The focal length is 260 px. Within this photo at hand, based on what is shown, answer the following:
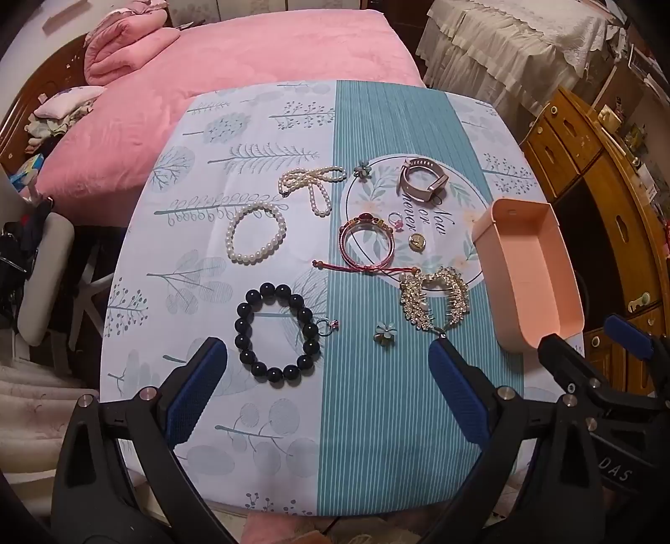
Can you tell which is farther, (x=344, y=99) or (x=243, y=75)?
(x=243, y=75)

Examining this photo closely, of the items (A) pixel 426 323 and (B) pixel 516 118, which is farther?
(B) pixel 516 118

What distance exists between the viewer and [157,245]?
10.56 inches

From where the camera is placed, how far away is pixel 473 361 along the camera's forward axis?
0.729ft

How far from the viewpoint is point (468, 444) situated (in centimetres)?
18.7

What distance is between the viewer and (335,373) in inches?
8.67

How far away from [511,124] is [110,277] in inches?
76.17

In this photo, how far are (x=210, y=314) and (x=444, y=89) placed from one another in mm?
1789

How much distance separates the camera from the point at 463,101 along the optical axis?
408mm

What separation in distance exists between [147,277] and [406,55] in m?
1.13

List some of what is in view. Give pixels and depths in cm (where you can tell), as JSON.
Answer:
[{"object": "small table", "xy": [293, 418], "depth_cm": 20.3}, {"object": "dark bead bracelet", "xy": [278, 331]}]

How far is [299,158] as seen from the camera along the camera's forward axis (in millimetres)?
319

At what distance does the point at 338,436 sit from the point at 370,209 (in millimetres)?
241

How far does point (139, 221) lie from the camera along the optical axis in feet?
0.92

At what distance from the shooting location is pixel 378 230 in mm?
278

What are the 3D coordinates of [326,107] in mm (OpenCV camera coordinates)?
(-3, -259, 371)

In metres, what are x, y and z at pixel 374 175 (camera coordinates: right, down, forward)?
(0.057, -0.113, 0.310)

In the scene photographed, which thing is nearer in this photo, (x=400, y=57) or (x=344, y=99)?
(x=344, y=99)
